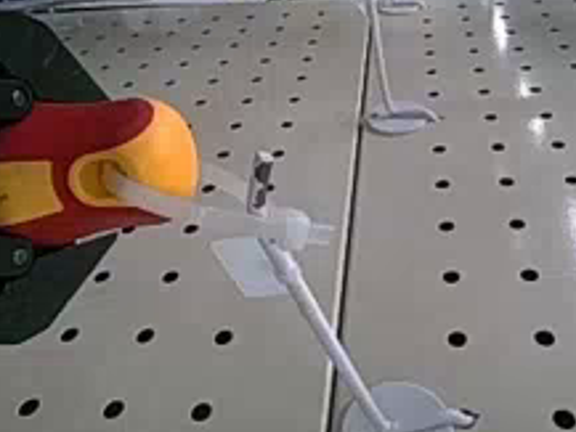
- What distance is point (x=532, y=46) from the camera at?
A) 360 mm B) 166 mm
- A
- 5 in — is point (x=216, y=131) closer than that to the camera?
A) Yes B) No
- B
